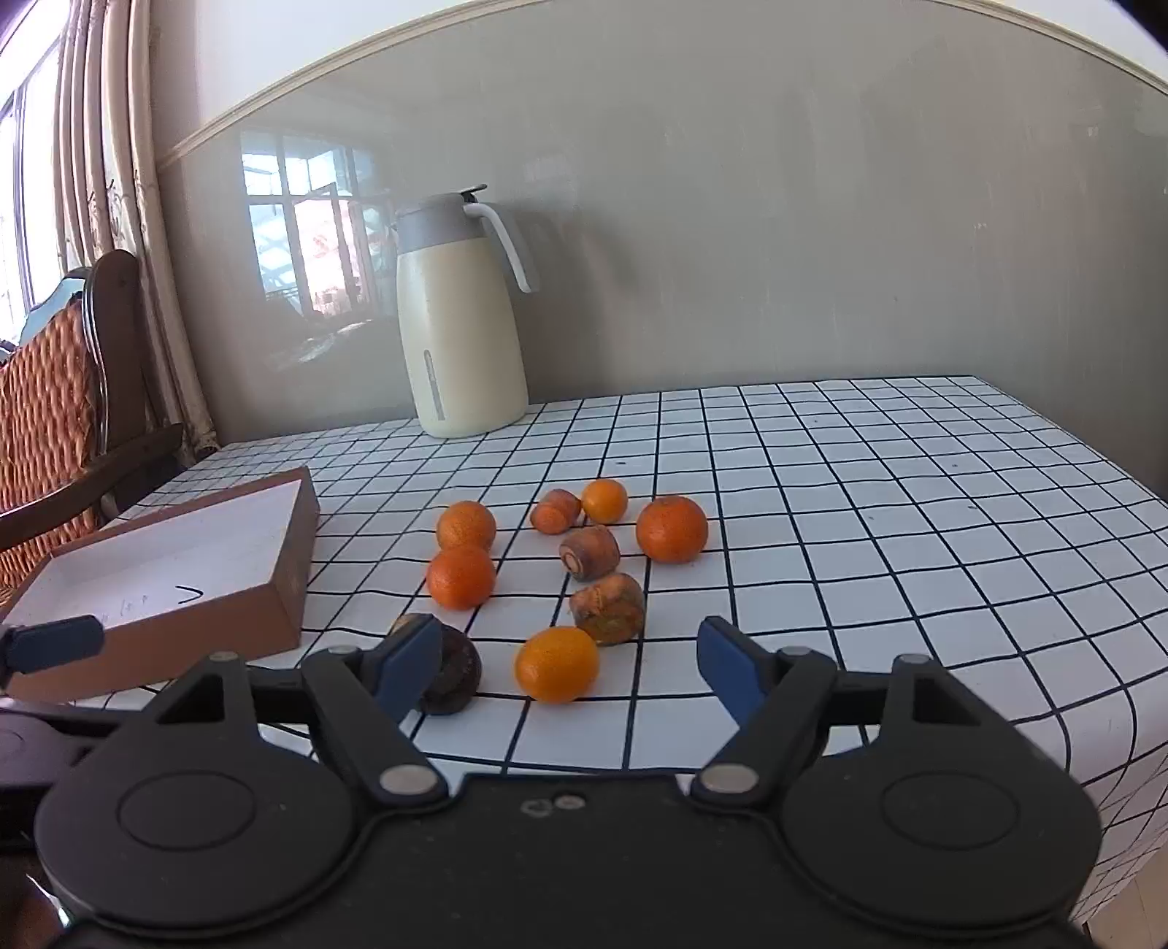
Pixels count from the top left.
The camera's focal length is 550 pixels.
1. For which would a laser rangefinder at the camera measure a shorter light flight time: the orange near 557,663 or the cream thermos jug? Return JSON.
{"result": "the orange"}
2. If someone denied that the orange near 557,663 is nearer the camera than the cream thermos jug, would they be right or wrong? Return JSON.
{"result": "wrong"}
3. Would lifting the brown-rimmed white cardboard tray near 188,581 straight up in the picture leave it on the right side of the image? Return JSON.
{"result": "no"}
